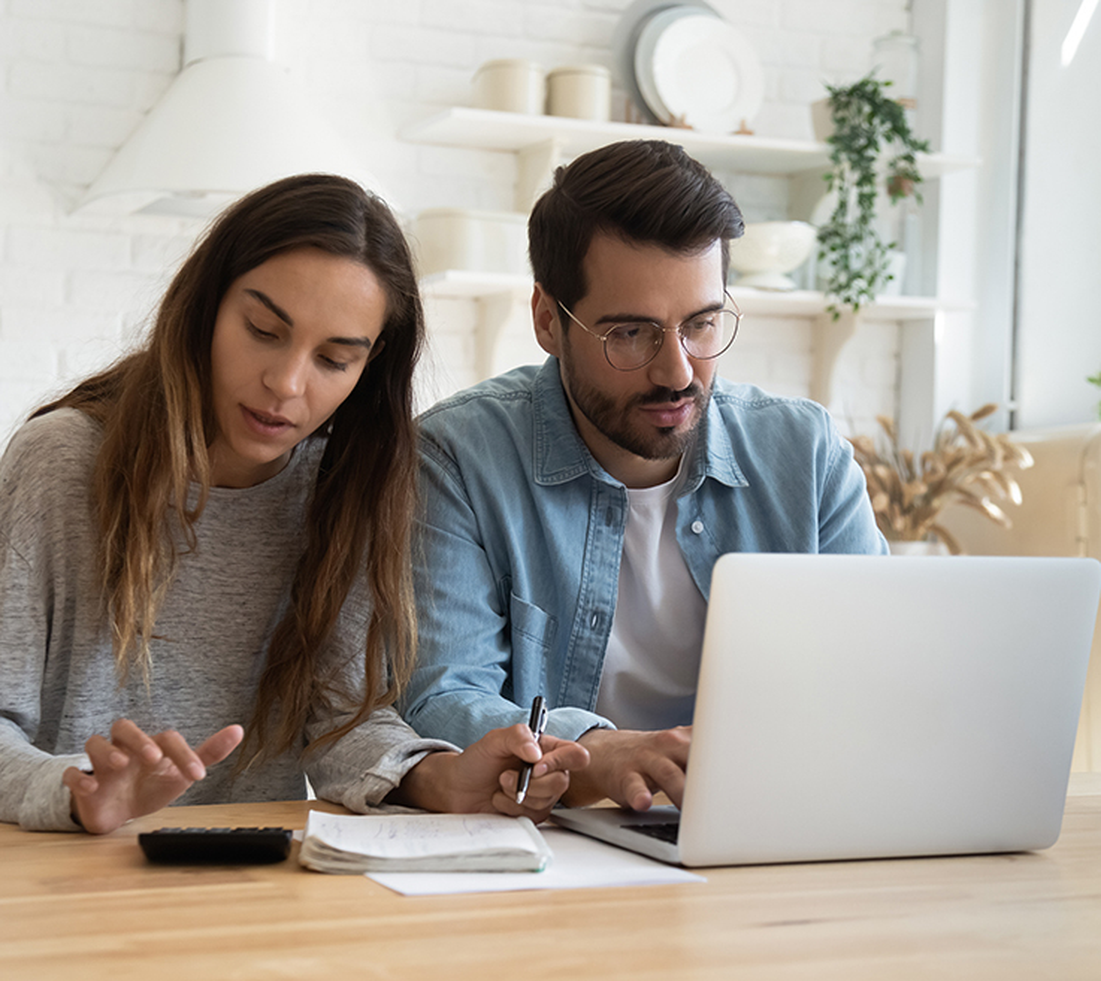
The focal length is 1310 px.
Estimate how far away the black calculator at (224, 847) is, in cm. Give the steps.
Opposite edges: (140, 845), (290, 845)
Real size ≈ 10.5 cm
Size in pixels = 290 - 140 = 150 px
Distance = focal length · real size / size in pixels = 1310 · 10.5 / 150 = 91.7 cm
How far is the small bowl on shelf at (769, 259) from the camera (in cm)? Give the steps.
Opposite edges: (730, 245), (816, 245)
Real size ≈ 20.2 cm
Size in pixels = 816 - 730 = 86 px
Distance = focal length · real size / size in pixels = 1310 · 20.2 / 86 = 307.7 cm
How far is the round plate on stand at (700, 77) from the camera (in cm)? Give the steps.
Opposite edges: (636, 69), (762, 70)
Real size ≈ 30.0 cm
Size in pixels = √((762 - 636)² + (70 - 69)²) = 126 px
Distance = focal length · real size / size in pixels = 1310 · 30.0 / 126 = 311.9 cm
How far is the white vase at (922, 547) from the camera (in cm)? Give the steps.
Opposite edges: (889, 548), (948, 548)
Real size ≈ 13.3 cm
Size in pixels = 948 - 889 = 59 px
Distance = focal length · real size / size in pixels = 1310 · 13.3 / 59 = 295.3 cm
